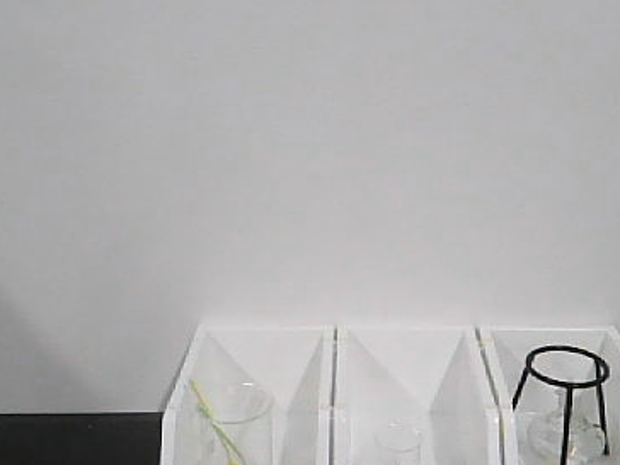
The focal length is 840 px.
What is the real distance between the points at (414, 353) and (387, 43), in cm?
33.3
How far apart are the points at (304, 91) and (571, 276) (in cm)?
34.9
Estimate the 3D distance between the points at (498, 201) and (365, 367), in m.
0.237
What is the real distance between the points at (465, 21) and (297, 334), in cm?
37.4
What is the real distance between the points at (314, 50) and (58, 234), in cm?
33.6
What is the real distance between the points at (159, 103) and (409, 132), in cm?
25.4
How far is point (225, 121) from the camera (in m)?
0.850
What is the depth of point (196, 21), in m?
0.813
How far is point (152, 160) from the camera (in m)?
0.862
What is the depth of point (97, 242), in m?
0.901
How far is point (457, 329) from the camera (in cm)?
93.9
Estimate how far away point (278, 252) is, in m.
0.909
